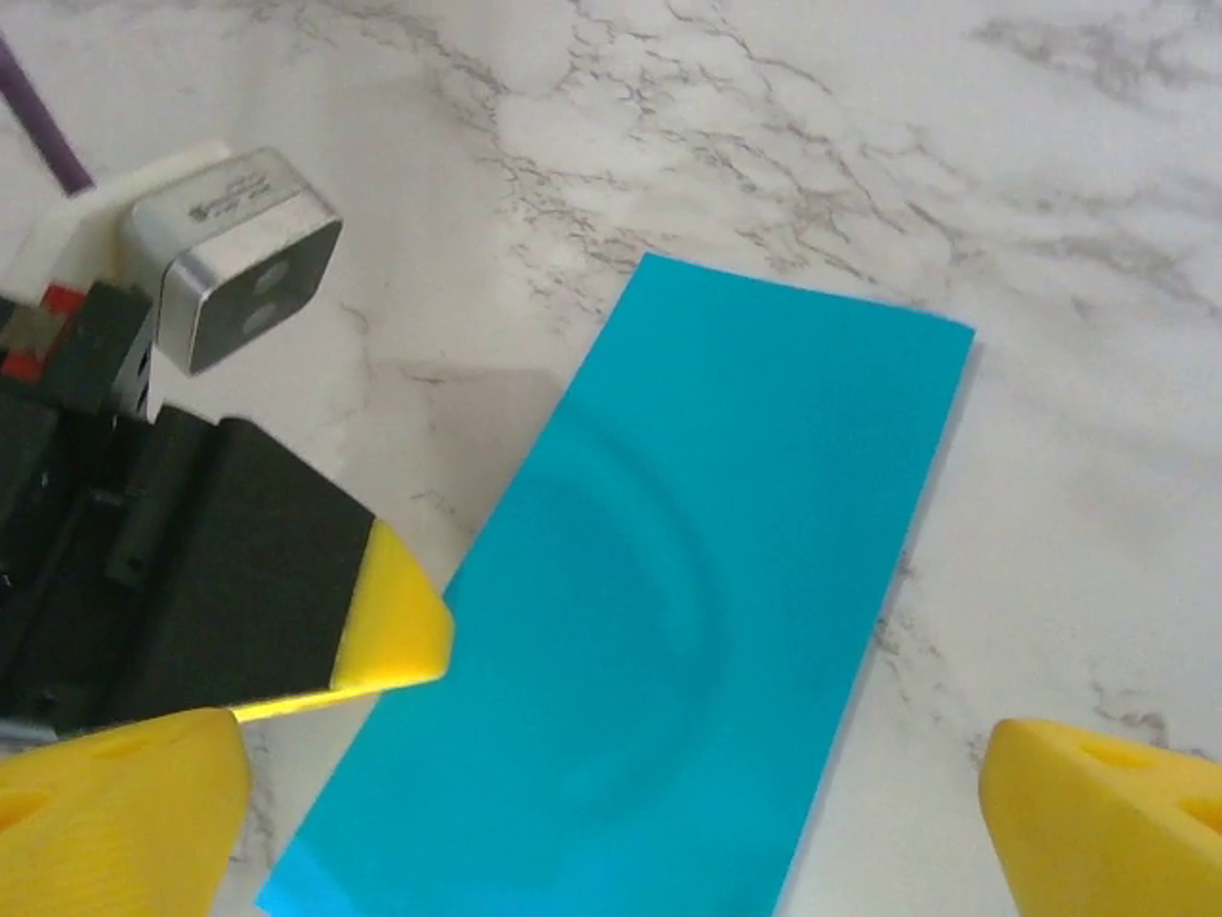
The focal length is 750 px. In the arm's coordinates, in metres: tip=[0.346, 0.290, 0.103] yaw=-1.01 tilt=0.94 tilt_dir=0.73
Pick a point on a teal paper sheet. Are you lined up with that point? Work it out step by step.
Teal paper sheet: pixel (669, 593)
Spot straight below the gripper: (704, 802)
Error right in the image ≈ -0.006 m
Error up in the image ≈ 0.049 m
Image right, in the arm's axes = (cos(yaw), sin(yaw)) = (cos(-1.01), sin(-1.01)) = (0.532, -0.847)
Image up, in the arm's axes = (-sin(yaw), cos(yaw)) = (0.847, 0.532)
Move = error right × image right + error up × image up = -0.006 × (0.532, -0.847) + 0.049 × (0.847, 0.532) = (0.038, 0.031) m
Target = tip + move = (0.346, 0.290) + (0.038, 0.031) = (0.384, 0.321) m
Distance to move = √(0.038² + 0.031²) = 0.049 m
Lined up (within 0.02 m)? 0.049 ≥ 0.02, so no
